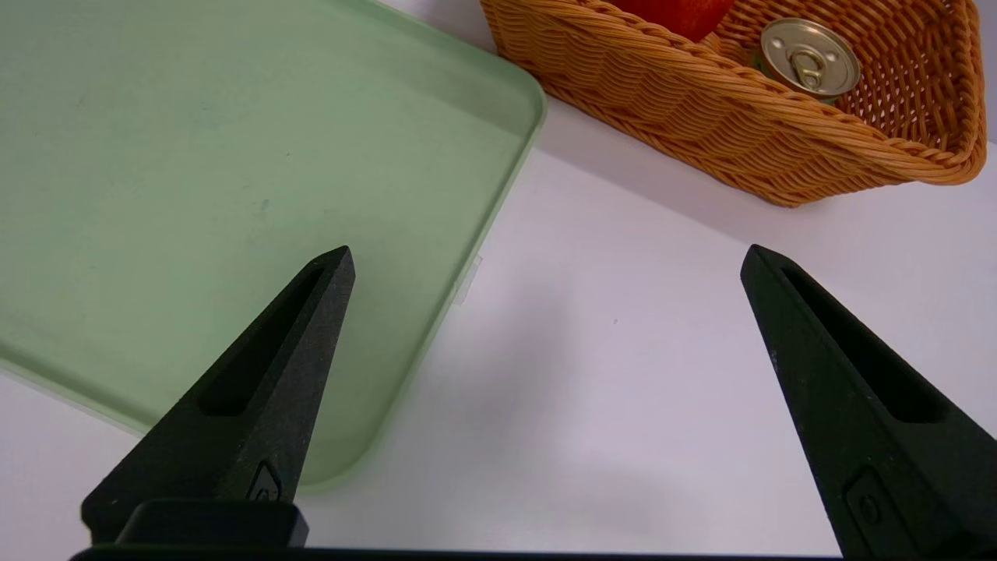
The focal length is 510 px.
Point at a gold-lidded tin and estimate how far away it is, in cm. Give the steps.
Position in the image: (804, 57)
Edge pixels: (761, 37), (859, 79)
Span in pixels = sqrt((859 - 761)**2 + (79 - 37)**2) = 107 px
True span ~ 6.7 cm
Depth = focal length * true span / span in pixels = 510 * 6.7 / 107 = 31.9 cm
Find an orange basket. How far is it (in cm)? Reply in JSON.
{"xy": [801, 150], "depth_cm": 26.4}
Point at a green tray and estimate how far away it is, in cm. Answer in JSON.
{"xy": [240, 135], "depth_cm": 27.1}
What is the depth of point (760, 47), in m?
0.315
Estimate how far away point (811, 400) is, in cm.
9.0
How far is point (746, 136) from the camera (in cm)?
27.6
